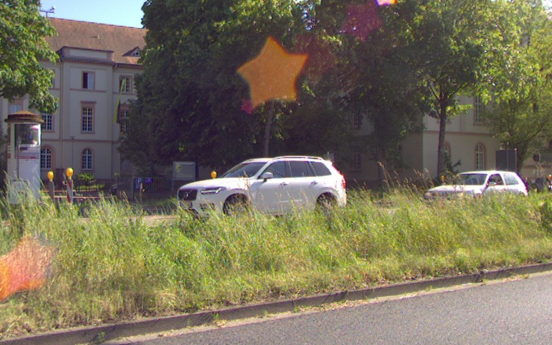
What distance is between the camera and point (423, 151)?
152ft

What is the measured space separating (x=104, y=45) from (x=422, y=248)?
56.5m

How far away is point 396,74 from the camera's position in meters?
29.6

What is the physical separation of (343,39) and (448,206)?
1943 cm

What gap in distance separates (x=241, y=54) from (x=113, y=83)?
3259cm

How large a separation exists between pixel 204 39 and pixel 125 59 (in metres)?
28.8

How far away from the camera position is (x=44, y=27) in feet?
72.9

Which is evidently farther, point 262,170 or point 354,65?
point 354,65

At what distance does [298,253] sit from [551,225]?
5956 millimetres

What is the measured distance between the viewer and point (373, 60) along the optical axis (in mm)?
29055

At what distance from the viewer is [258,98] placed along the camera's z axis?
30306 millimetres

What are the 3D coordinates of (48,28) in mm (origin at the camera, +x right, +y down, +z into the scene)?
(-9593, -5867, 22167)

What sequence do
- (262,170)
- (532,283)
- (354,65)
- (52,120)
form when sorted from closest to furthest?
1. (532,283)
2. (262,170)
3. (354,65)
4. (52,120)

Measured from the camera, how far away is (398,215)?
8994mm

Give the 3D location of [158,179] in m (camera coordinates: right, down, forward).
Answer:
(-6.90, 0.40, 32.07)

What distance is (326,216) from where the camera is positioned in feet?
30.0

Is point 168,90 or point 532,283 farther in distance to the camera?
point 168,90

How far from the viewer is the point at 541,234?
9.88 m

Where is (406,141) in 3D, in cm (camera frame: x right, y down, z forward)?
(1024, -243, 4731)

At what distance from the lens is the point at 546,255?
926cm

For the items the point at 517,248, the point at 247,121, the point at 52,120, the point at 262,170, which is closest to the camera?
the point at 517,248

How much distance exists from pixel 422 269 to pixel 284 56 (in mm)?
20728

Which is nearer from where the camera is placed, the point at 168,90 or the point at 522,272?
the point at 522,272
